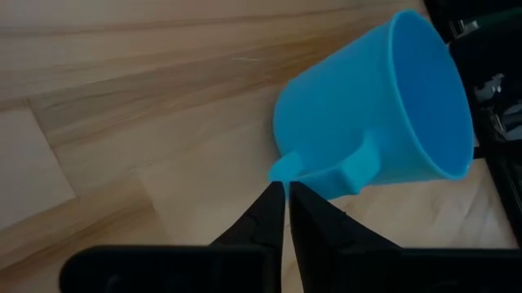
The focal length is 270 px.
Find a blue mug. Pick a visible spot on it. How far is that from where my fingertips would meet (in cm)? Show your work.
Where the fingertips would meet: at (287, 195), depth ≈ 11.0 cm
Blue mug: at (373, 126), depth ≈ 11.6 cm
Forward = object depth − fingertip depth = 11.6 − 11.0 = 0.6 cm
Right of the fingertips ≈ 3.9 cm
Down from the fingertips ≈ -2.9 cm
Total distance = √(forward² + right² + down²) = √(0.6² + 3.9² + (-2.9)²) = 4.9 cm
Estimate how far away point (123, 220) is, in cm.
12.3
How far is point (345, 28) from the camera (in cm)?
27.2
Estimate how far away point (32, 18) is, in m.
0.117
